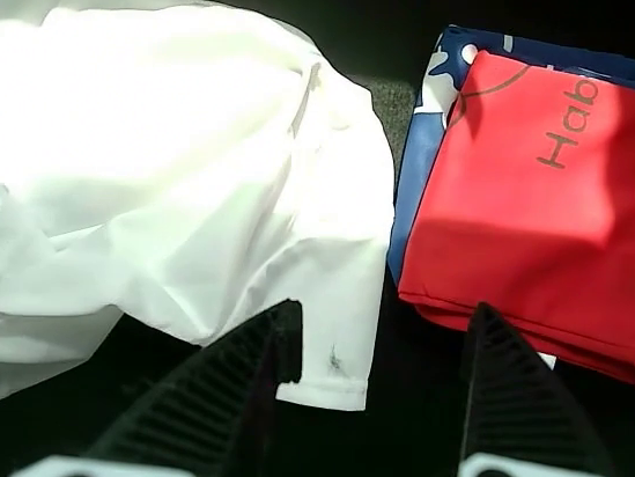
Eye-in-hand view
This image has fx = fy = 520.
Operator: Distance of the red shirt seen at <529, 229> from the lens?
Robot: Roughly 264 millimeters.
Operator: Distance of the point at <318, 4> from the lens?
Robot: Roughly 320 millimeters.
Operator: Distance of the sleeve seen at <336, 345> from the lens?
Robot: Roughly 301 millimeters.
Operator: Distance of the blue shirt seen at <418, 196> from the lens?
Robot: Roughly 291 millimeters.
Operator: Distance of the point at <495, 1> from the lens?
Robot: Roughly 323 millimeters.
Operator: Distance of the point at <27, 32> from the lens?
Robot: Roughly 307 millimeters.
